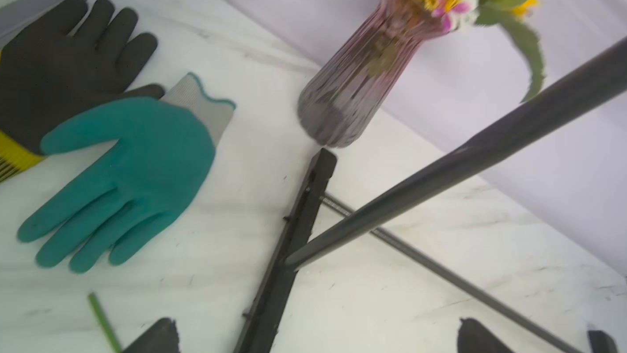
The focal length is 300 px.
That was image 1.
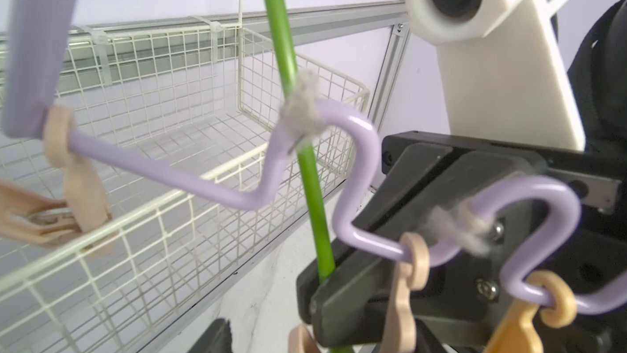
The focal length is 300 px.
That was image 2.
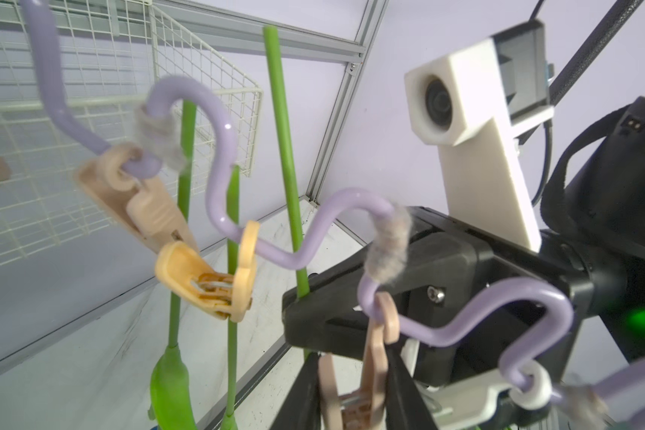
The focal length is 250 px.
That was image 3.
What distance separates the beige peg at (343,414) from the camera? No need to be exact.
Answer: 0.08 metres
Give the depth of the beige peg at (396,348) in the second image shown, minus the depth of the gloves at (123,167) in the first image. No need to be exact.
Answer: -0.19 metres
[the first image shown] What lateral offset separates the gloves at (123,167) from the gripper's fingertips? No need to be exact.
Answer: Left 0.18 metres
